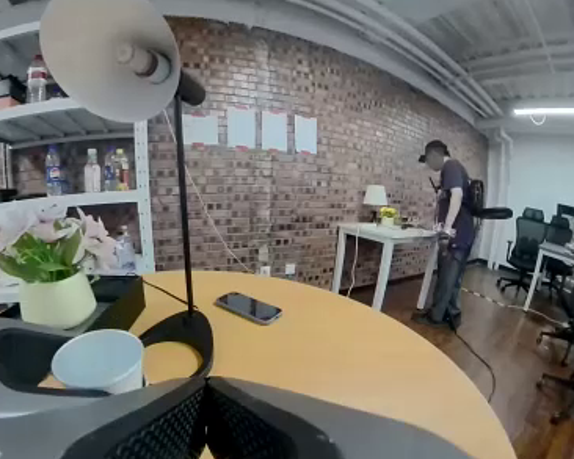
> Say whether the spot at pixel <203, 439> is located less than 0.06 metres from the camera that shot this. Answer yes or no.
no
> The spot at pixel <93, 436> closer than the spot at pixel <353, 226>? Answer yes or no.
yes
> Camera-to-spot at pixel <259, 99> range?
1.7 metres
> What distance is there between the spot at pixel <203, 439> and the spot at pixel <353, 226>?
2.2 metres
